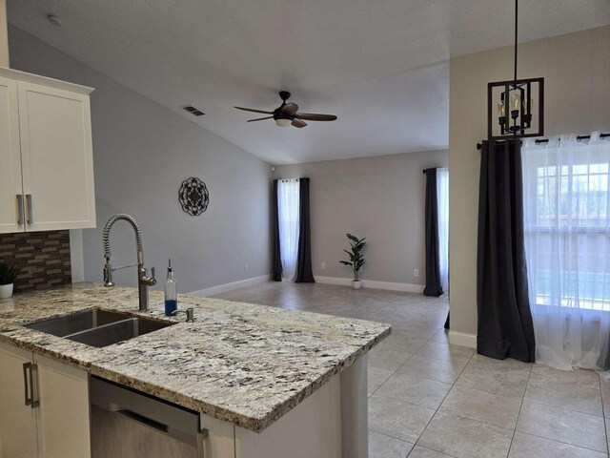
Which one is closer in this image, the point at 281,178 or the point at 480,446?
the point at 480,446

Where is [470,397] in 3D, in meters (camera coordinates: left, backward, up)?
(-1.23, -2.80, -1.25)

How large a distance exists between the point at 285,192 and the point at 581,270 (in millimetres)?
5475

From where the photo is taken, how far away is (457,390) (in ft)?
9.55

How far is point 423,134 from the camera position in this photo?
18.7 feet

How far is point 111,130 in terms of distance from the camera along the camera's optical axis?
194 inches

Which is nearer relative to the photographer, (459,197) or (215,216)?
(459,197)

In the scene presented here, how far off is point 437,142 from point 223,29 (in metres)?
3.82

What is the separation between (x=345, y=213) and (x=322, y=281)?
147 cm

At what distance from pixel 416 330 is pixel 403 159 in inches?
129

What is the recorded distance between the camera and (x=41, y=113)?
2.38m

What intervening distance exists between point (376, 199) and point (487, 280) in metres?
3.56

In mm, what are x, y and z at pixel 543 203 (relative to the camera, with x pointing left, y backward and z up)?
(-2148, -3404, 227)

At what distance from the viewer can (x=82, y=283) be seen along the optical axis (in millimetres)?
2959

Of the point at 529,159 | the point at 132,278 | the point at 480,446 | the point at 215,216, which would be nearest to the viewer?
the point at 480,446

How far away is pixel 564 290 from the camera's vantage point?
3.35 meters

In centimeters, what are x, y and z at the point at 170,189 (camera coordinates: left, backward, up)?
(205, -575, 60)

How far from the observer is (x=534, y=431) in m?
2.35

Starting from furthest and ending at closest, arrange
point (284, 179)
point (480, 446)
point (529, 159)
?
1. point (284, 179)
2. point (529, 159)
3. point (480, 446)

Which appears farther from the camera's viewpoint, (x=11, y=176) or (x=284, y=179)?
(x=284, y=179)

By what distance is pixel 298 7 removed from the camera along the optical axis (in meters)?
3.12

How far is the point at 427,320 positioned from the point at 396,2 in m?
3.61

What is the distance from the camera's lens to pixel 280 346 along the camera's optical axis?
1443 millimetres
